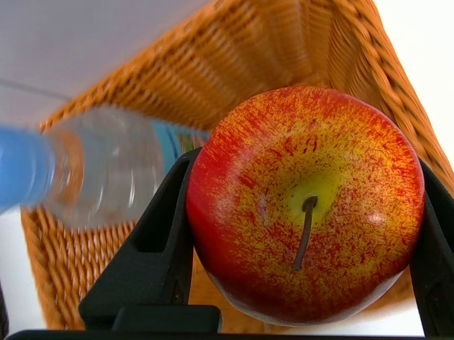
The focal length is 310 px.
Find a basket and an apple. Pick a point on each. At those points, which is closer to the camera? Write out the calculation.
Basket: pixel (257, 61), depth ≈ 23.2 cm
Apple: pixel (304, 202), depth ≈ 8.6 cm
Compare the depths: 8.6 < 23.2
Closer to the camera: apple
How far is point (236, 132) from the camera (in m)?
0.088
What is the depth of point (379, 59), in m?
0.159
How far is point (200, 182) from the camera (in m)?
0.091
